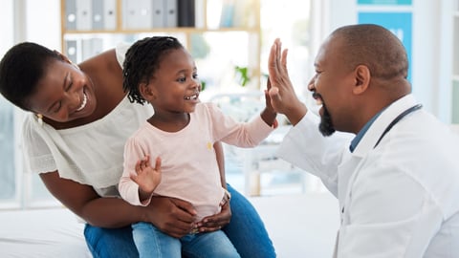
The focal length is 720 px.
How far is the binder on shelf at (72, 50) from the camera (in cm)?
424.6
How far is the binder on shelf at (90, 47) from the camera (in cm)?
427.3
